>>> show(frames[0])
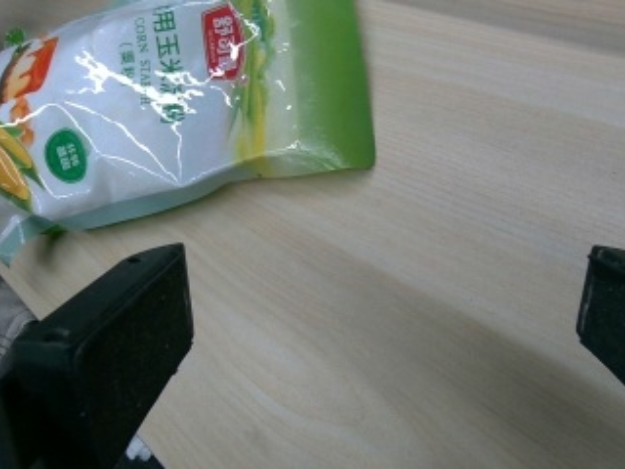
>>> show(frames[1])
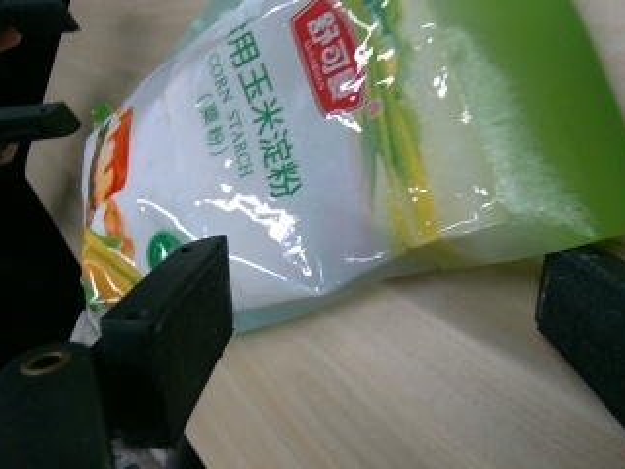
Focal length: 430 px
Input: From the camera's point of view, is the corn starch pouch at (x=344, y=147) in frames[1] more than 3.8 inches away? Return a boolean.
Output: True
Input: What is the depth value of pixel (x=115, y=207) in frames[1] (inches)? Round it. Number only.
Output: 7
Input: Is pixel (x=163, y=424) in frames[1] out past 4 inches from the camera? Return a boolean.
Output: False
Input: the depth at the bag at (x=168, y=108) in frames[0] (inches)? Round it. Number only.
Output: 8
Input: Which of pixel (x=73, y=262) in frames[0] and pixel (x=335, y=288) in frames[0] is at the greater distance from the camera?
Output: pixel (x=73, y=262) in frames[0]
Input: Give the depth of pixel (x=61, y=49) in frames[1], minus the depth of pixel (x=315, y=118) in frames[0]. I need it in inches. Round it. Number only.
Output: 12
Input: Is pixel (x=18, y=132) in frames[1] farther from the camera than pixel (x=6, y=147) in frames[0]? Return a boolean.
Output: True
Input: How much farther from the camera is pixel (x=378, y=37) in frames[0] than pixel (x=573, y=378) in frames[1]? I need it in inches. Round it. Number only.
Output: 4
